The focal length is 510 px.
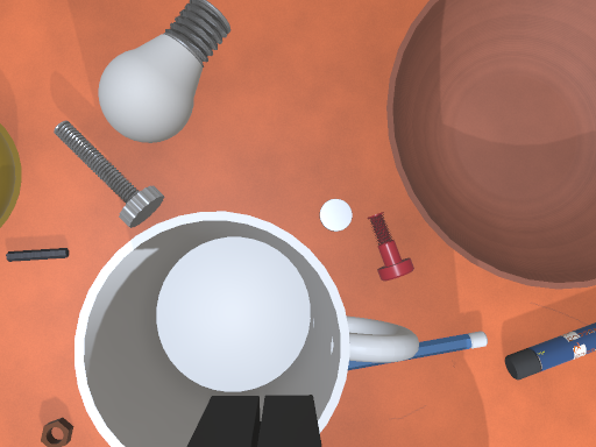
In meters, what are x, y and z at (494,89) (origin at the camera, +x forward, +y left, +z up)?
(0.291, -0.113, 0.077)

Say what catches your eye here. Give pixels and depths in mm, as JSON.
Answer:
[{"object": "nut", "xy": [64, 428], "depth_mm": 259}, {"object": "bolt", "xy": [389, 252], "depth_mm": 269}, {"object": "pencil", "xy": [437, 347], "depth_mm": 273}, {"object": "bulb", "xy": [162, 76], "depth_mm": 239}, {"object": "mug", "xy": [215, 328], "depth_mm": 270}, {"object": "coin", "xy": [335, 214], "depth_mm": 281}]

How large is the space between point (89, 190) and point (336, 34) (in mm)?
164

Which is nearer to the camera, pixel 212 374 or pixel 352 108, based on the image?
pixel 212 374

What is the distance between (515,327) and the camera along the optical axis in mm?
285

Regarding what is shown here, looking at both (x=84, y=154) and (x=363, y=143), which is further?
(x=363, y=143)

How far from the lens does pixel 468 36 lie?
28.0cm

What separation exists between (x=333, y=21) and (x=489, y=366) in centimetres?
21.4

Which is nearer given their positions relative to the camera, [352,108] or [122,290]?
[122,290]

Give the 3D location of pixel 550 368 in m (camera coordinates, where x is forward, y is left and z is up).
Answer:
(0.285, -0.142, -0.081)

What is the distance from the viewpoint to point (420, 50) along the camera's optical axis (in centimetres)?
26.4

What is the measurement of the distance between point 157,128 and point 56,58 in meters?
0.086

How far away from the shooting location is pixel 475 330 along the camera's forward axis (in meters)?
0.284

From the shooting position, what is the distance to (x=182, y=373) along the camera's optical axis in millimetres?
267

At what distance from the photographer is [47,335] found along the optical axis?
0.879ft

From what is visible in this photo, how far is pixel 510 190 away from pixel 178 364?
20.7 centimetres

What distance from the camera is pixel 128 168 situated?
0.278 metres

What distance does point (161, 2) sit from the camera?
286 mm
